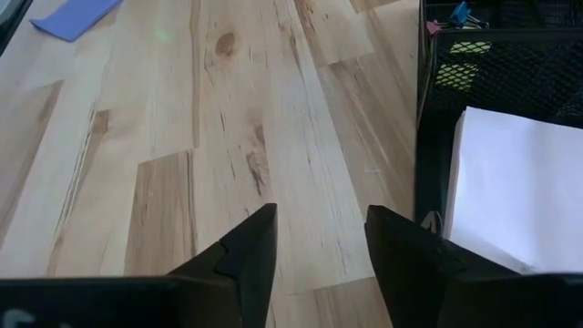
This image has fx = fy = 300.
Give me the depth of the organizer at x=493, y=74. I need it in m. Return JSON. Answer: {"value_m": 0.136}
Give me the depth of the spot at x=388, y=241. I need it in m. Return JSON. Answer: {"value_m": 0.085}
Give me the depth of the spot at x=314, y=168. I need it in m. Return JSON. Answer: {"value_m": 0.170}
